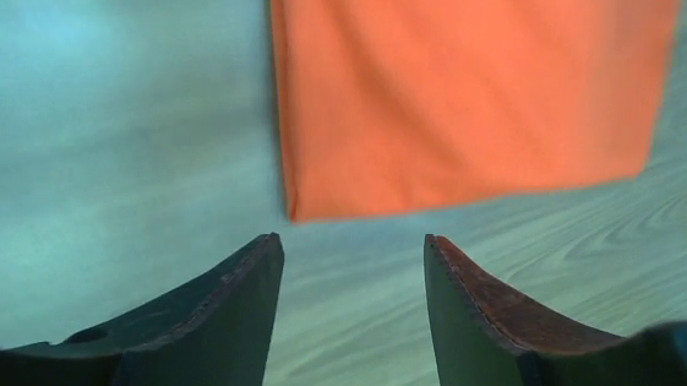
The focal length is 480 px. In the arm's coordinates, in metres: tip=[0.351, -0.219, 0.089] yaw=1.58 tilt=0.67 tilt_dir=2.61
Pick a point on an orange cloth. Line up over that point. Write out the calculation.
Orange cloth: at (474, 38)
Spot straight below the gripper: (298, 183)
Offset right in the image ~ 0.084 m
Offset up in the image ~ 0.059 m
Image right, in the arm's axes = (cos(yaw), sin(yaw)) = (cos(1.58), sin(1.58)) = (-0.009, 1.000)
Image up, in the arm's axes = (-sin(yaw), cos(yaw)) = (-1.000, -0.009)
Move = offset right * image right + offset up * image up = 0.084 * (-0.009, 1.000) + 0.059 * (-1.000, -0.009) = (-0.060, 0.083) m
Target = tip + move = (0.351, -0.219) + (-0.060, 0.083) = (0.291, -0.136) m
Distance to move = sqrt((-0.060)**2 + 0.083**2) = 0.102 m
Already lined up (within 0.02 m)? 0.102 >= 0.02, so no
